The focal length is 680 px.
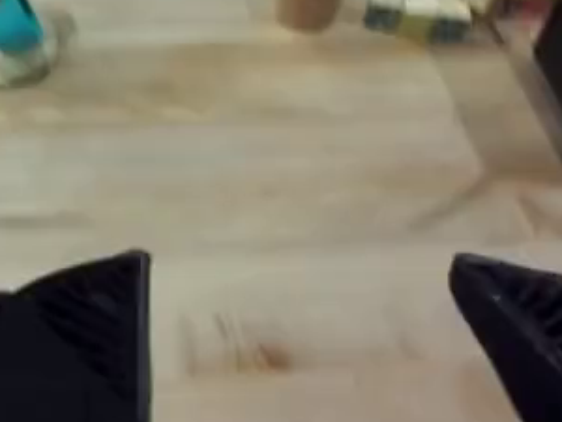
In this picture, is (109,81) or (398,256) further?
(109,81)

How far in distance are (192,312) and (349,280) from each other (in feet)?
0.398

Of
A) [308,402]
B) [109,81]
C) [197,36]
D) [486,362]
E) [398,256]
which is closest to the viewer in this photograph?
[308,402]

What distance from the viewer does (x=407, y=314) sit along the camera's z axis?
0.523 m

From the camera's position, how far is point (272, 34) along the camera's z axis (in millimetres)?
662

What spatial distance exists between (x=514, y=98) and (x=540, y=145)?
5.3 centimetres

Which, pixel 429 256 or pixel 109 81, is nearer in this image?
pixel 429 256

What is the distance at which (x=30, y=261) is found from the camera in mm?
486

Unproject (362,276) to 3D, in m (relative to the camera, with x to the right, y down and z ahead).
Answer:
(0.059, 0.049, 0.532)

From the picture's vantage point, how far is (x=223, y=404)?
0.459 meters

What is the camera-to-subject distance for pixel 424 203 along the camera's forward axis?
580mm

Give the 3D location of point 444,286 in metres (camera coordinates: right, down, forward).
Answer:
(0.119, 0.056, 0.541)

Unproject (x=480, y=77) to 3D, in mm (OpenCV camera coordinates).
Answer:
(178, -122, 672)

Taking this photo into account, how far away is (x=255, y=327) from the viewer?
0.493 meters

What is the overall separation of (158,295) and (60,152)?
15.3cm

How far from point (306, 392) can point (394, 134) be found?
0.815 ft

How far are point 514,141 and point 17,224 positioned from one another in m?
0.423

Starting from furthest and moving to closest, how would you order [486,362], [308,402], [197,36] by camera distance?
[197,36] → [486,362] → [308,402]

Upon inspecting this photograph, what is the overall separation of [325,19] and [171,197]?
0.246 m

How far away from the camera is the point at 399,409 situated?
1.583 ft

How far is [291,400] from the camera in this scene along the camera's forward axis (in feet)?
1.544

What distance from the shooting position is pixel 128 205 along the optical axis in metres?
0.528

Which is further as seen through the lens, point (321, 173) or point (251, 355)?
point (321, 173)
